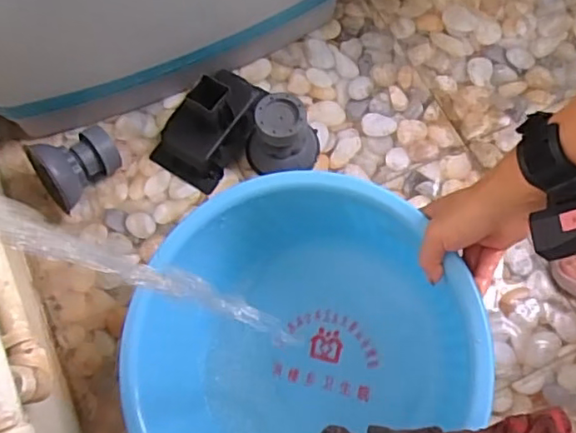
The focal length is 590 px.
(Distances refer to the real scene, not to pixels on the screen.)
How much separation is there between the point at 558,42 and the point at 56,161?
2.495 feet

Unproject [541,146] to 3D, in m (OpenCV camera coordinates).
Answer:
(0.174, -0.048, 0.404)

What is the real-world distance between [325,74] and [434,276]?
469 millimetres

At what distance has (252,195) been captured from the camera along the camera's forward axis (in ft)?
1.929

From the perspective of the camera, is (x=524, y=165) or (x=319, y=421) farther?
(x=319, y=421)

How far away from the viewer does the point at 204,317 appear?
27.15 inches

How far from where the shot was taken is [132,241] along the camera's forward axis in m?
0.793

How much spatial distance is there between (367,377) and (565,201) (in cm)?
33.4

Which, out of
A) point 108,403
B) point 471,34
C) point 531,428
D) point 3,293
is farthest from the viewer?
point 471,34

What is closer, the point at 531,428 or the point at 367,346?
the point at 531,428

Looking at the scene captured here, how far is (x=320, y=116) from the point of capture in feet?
2.828

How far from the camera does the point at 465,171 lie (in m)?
0.833

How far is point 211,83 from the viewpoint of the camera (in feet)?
2.527

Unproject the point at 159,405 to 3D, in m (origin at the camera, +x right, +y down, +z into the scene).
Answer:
(-0.133, 0.196, 0.610)

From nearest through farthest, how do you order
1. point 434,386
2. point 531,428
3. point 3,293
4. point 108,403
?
point 531,428 → point 3,293 → point 434,386 → point 108,403

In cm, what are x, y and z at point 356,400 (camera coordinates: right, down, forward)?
(7.7, 20.5, 65.8)

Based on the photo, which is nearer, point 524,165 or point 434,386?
point 524,165

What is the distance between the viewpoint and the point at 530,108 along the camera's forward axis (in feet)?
2.869

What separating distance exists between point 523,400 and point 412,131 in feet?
1.279

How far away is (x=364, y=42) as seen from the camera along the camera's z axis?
918mm

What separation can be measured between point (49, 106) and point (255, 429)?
0.481 meters

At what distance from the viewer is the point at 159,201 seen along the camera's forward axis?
817 mm

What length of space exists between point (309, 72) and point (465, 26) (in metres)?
0.265
